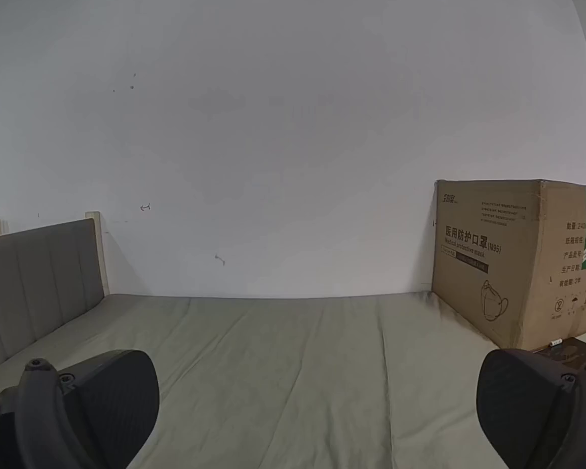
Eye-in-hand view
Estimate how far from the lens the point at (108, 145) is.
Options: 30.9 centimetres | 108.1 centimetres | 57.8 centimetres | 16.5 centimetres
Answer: 108.1 centimetres
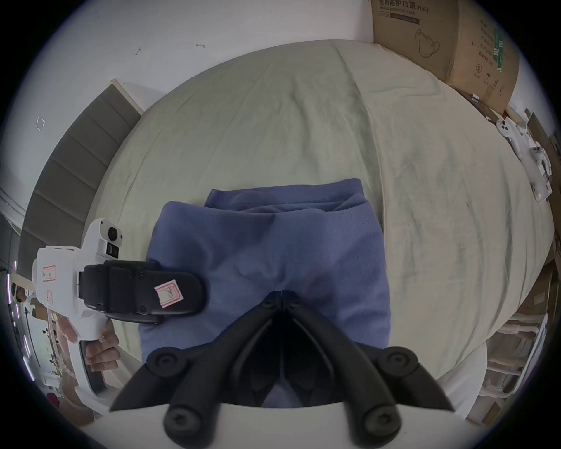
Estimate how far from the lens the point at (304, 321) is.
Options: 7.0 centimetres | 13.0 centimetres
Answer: 7.0 centimetres
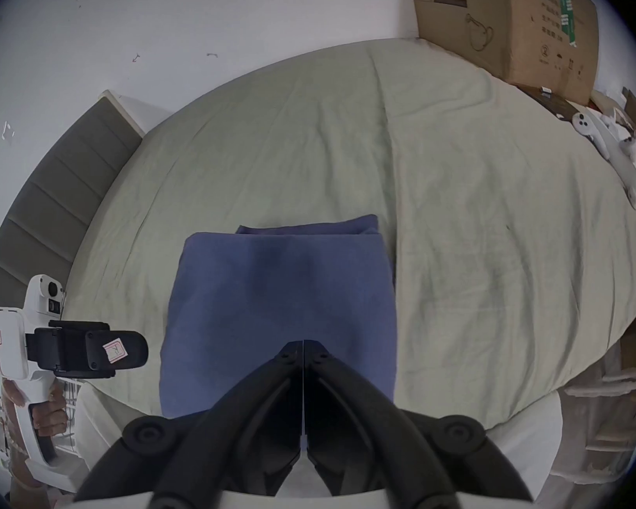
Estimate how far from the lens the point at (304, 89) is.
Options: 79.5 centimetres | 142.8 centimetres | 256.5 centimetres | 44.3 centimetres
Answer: 44.3 centimetres
